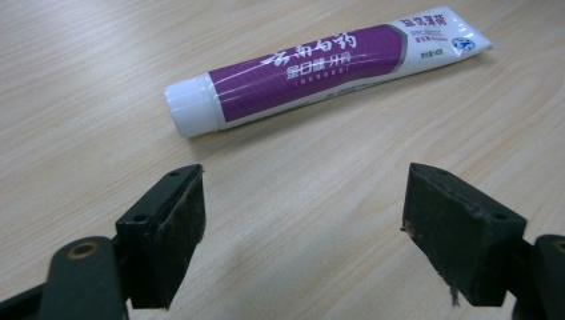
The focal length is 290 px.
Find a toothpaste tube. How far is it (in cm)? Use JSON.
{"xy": [311, 72], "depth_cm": 14.7}
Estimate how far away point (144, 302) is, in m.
0.068
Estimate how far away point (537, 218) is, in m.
0.133
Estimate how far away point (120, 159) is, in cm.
15.2
